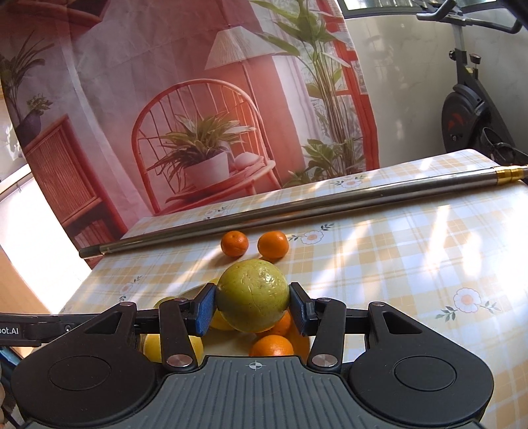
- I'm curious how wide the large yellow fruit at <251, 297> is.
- Probably around 4 cm.
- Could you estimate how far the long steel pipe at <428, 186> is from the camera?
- 29 cm.
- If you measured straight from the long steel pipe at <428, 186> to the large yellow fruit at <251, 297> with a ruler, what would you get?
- Roughly 32 cm.
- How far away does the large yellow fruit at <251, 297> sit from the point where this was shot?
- Somewhere near 12 cm.
